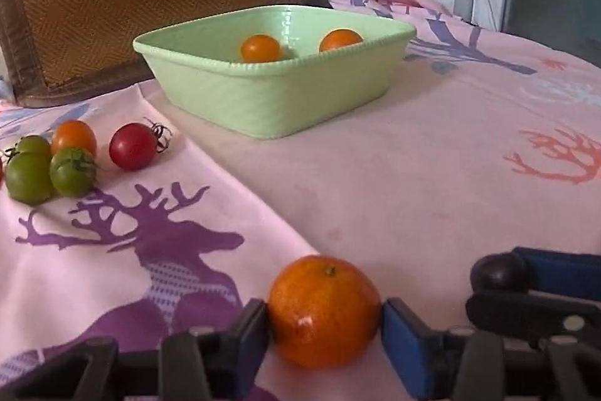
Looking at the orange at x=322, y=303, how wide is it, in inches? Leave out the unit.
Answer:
1.4
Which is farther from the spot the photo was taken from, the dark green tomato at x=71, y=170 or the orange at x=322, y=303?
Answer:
dark green tomato
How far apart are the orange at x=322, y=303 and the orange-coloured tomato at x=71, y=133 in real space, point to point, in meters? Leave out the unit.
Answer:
0.192
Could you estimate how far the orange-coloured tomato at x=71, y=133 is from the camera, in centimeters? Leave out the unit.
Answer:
23.8
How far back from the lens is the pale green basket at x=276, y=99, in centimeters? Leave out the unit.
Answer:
26.0
